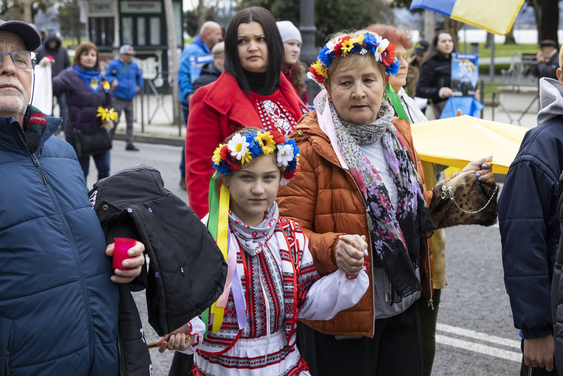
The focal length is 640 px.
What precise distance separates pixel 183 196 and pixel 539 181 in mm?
6828

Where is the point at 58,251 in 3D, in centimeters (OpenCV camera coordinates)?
(-65, 19, 187)

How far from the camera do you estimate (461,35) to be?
65.4 metres

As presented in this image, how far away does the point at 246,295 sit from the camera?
7.86 feet

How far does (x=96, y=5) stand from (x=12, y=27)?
88.6 feet

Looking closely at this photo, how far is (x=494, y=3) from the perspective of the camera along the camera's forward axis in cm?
420

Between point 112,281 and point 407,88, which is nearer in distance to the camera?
point 112,281

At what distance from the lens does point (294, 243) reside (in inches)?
98.9

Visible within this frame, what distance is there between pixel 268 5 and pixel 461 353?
21278mm

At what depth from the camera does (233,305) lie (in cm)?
239

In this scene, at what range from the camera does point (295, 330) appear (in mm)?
2492

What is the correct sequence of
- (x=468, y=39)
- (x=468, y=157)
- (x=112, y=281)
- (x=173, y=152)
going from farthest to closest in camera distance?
1. (x=468, y=39)
2. (x=173, y=152)
3. (x=468, y=157)
4. (x=112, y=281)

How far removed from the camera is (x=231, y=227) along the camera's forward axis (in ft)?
8.14

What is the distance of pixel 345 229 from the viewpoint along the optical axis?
262cm

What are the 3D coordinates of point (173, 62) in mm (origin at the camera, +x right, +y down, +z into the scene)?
(-2861, -3346, 17031)

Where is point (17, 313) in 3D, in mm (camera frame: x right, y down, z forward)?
(-737, 351, 1790)

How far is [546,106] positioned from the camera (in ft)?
8.11

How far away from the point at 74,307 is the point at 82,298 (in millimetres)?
35

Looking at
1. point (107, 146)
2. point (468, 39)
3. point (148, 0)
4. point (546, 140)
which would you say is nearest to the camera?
point (546, 140)

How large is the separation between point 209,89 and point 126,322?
5.94 feet

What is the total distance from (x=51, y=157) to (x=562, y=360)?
1602mm

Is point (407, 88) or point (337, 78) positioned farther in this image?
point (407, 88)

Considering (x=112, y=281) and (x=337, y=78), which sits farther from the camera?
(x=337, y=78)
